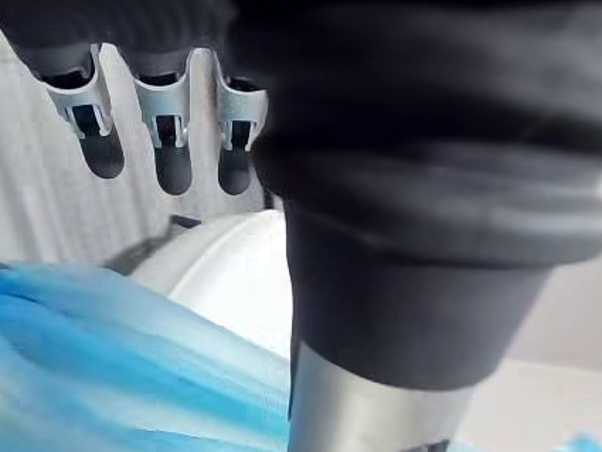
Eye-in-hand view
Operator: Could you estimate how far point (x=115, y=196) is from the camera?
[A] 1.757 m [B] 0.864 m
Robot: B
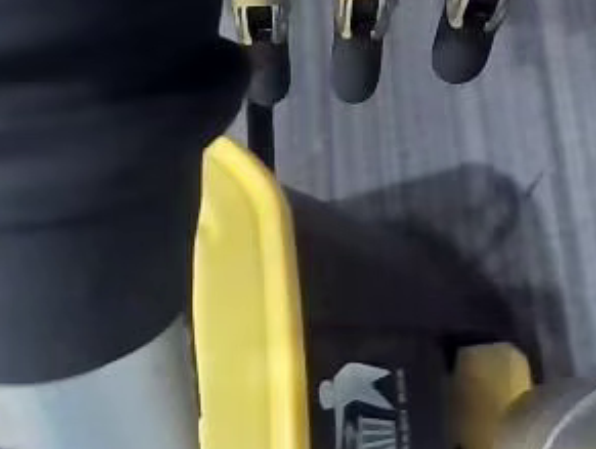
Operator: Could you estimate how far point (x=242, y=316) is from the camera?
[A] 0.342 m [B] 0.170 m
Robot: A
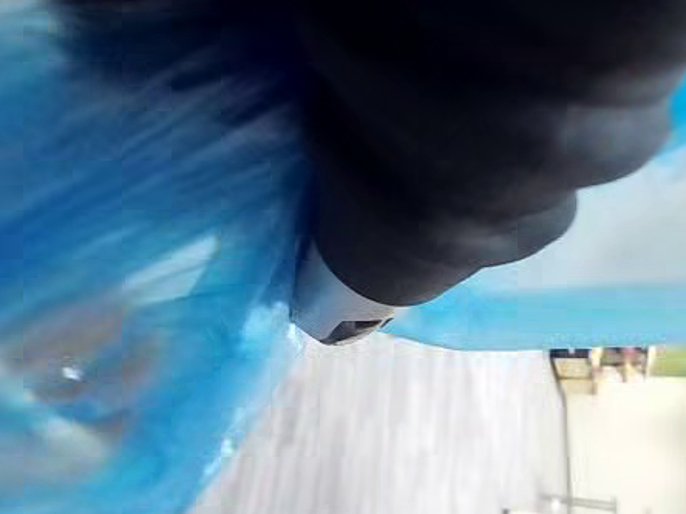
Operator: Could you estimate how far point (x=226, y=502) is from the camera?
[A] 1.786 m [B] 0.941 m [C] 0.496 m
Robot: B
